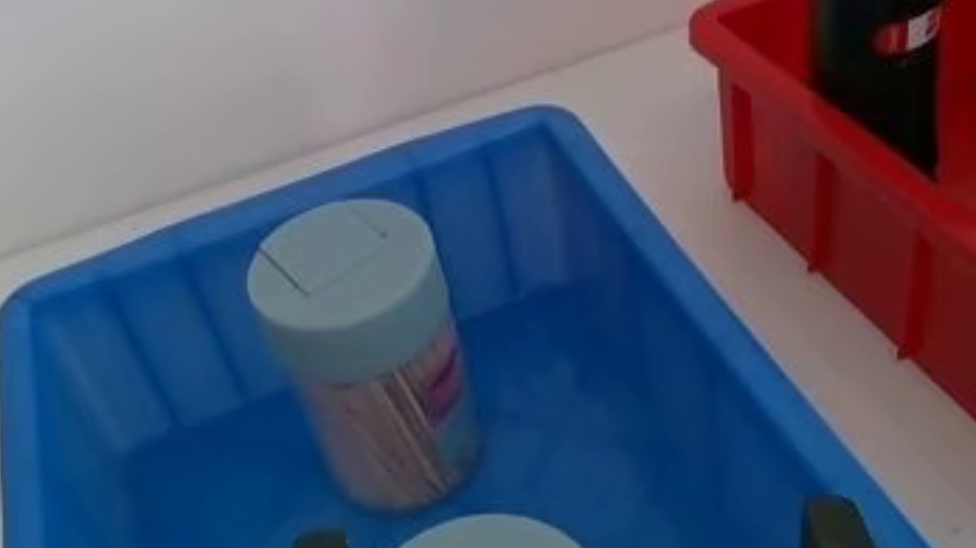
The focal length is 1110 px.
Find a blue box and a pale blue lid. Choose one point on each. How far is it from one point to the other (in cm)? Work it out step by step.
Blue box: at (642, 425), depth ≈ 32.9 cm
Pale blue lid: at (347, 293), depth ≈ 27.1 cm
Gap in the image plane ≈ 9.0 cm
Depth gap = 32.9 - 27.1 = 5.8 cm
Distance = sqrt(gap in the image plane^2 + depth gap^2) = sqrt(9.0^2 + 5.8^2) = 10.7 cm
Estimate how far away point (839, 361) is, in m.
0.35
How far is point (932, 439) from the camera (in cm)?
32.0
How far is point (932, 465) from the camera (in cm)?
31.3
